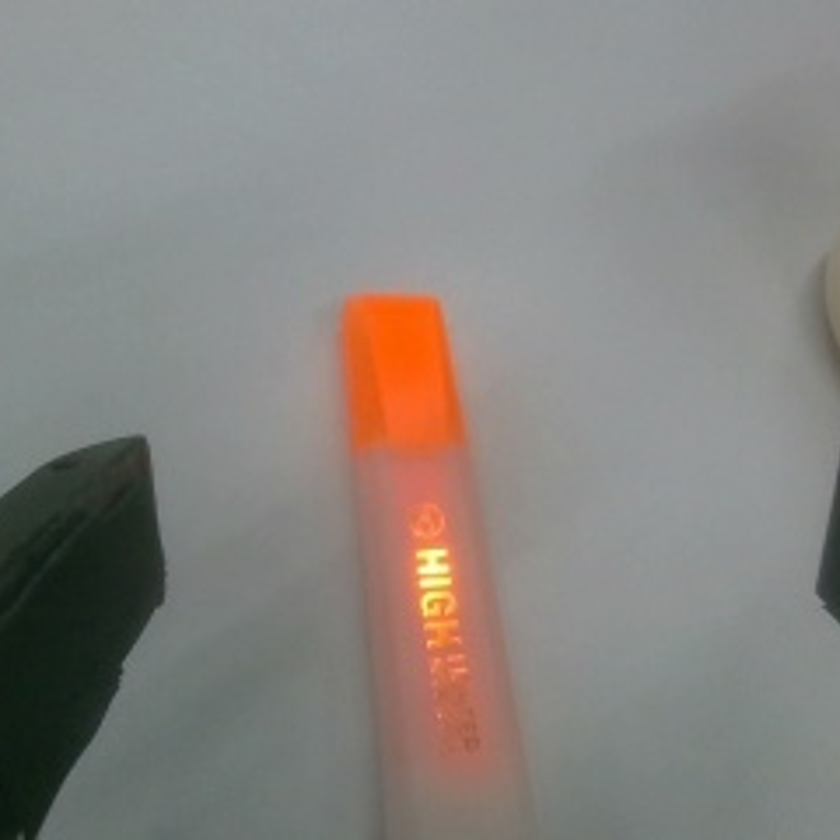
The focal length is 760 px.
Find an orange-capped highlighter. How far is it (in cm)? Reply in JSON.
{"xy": [456, 785], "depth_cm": 13.2}
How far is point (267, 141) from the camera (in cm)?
20.8
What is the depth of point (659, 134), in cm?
24.6
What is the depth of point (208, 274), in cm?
18.3
